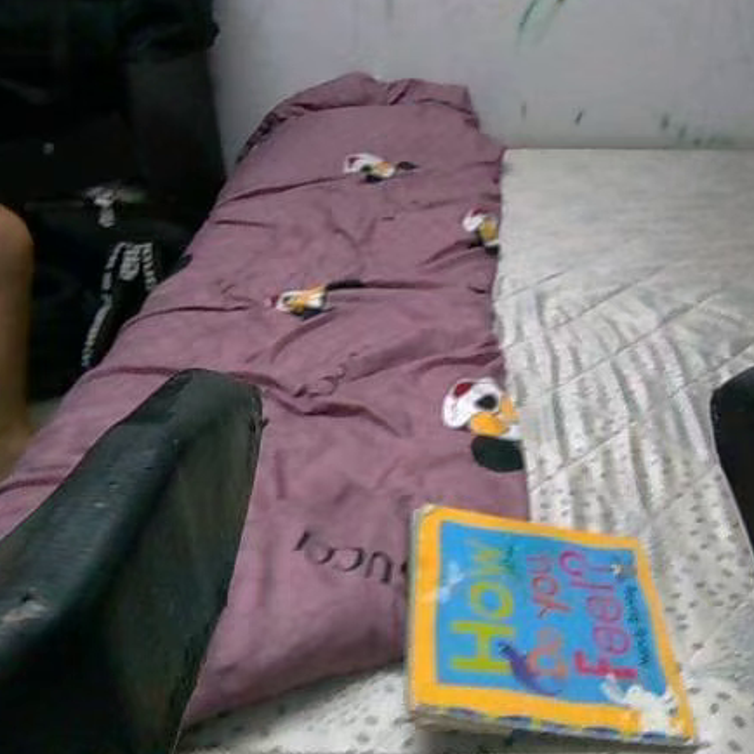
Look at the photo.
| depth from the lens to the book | 0.464 m |
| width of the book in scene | 0.179 m |
